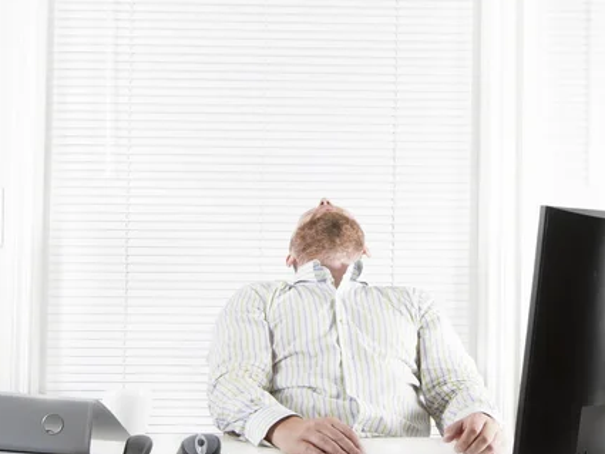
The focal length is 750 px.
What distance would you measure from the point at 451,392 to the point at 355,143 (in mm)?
994

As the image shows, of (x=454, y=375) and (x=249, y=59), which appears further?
(x=249, y=59)

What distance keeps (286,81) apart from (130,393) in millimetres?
1212

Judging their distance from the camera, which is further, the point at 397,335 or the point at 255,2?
the point at 255,2

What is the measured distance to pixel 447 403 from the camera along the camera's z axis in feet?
6.97

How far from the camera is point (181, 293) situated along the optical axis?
2.69 metres

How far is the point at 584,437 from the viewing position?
1089mm

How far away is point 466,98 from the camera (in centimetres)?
270

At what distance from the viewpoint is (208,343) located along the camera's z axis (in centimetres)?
269

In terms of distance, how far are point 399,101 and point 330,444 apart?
1.60m

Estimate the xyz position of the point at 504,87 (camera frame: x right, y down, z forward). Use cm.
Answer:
(71, -49, 262)

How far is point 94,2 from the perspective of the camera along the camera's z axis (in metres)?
2.71

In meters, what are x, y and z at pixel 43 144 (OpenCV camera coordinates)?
(-0.91, -0.29, 2.67)

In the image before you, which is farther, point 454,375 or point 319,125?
point 319,125

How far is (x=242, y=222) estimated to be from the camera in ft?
8.82

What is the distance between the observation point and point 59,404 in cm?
108

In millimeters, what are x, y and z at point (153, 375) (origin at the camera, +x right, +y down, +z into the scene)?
(-532, 528, 2681)

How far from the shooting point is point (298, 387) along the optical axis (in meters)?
2.09

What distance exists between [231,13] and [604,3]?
135cm

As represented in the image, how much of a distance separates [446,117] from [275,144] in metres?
0.62

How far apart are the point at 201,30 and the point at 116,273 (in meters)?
0.92
